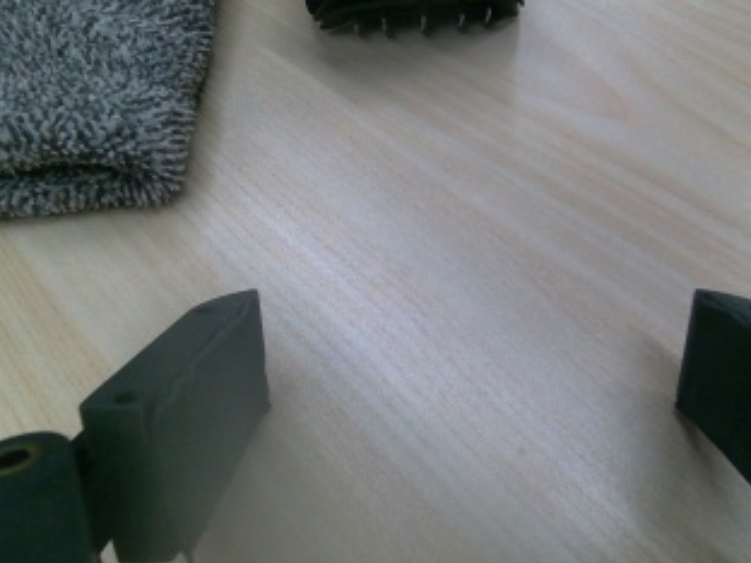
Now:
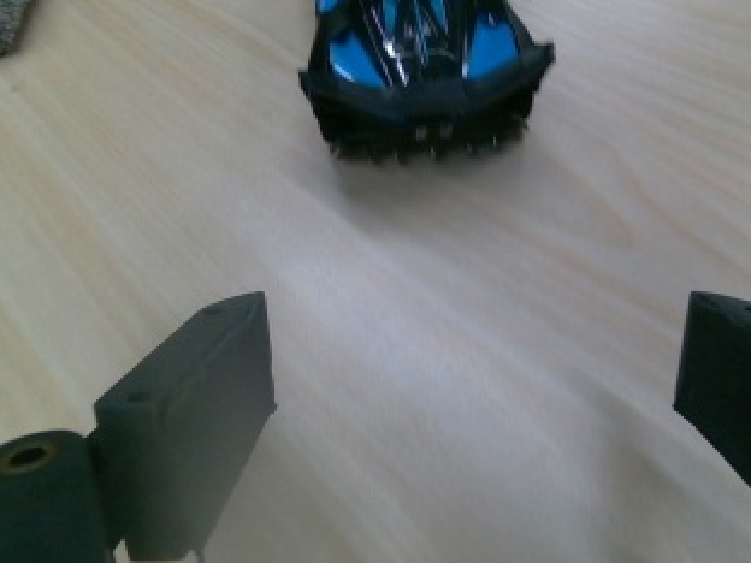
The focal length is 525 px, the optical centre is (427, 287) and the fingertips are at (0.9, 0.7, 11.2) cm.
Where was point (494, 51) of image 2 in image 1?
out of view
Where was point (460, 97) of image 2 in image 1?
out of view
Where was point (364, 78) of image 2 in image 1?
out of view
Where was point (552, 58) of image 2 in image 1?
out of view
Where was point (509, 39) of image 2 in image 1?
out of view
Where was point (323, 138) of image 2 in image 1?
[308, 10]
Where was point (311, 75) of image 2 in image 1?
out of view
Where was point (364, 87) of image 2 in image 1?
out of view
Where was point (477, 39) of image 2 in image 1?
out of view
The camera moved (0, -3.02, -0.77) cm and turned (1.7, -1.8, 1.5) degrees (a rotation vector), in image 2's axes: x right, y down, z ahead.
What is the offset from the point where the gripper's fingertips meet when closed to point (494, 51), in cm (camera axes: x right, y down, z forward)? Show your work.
Same point in image 1: out of view, so can't triangulate
Depth ≈ 15.2 cm
Right of the camera = (x − centre x) × depth ÷ focal length = (494 − 427) × 15.2 ÷ 525 = 1.9 cm
Down from the camera = (y − centre y) × depth ÷ focal length = (51 − 287) × 15.2 ÷ 525 = -6.8 cm
Offset = (right, down, depth) − fingertips = (1.9, -6.8, 15.2) − (0.9, 0.7, 11.2) = (1.0, -7.5, 4.0) cm
If I closed now, would that point be between the fingertips? no
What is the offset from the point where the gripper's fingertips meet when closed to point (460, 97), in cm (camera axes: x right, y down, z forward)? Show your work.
Same point in image 1: out of view, so can't triangulate
Depth ≈ 14.3 cm
Right of the camera = (x − centre x) × depth ÷ focal length = (460 − 427) × 14.3 ÷ 525 = 0.9 cm
Down from the camera = (y − centre y) × depth ÷ focal length = (97 − 287) × 14.3 ÷ 525 = -5.2 cm
Offset = (right, down, depth) − fingertips = (0.9, -5.2, 14.3) − (0.9, 0.7, 11.2) = (0.0, -5.9, 3.1) cm
If I closed now, would that point be between the fingertips? no
